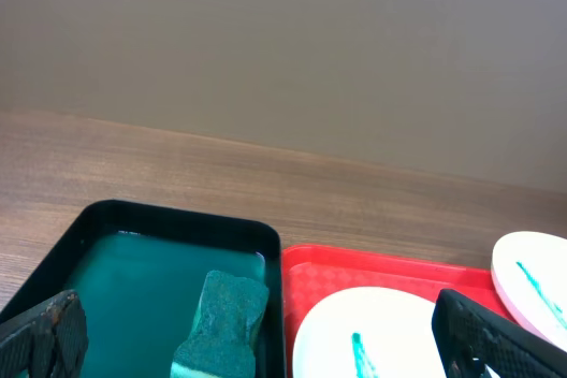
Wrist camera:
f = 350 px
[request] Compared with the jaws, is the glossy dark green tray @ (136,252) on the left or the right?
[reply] Left.
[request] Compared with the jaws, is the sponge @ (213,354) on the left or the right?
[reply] Left.
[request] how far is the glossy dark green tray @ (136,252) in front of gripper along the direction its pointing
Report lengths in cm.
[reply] 20.2cm.
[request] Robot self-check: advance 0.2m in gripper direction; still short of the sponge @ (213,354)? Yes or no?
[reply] No.
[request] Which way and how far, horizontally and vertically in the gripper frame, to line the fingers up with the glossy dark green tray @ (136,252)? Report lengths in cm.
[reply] 11.9cm to the left / 13.4cm down.
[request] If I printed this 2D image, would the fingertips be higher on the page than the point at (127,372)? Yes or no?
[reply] Yes.
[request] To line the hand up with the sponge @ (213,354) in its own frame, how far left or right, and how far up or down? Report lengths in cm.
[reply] 3.1cm to the left / 13.0cm down.
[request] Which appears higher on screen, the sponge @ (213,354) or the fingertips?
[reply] The fingertips.
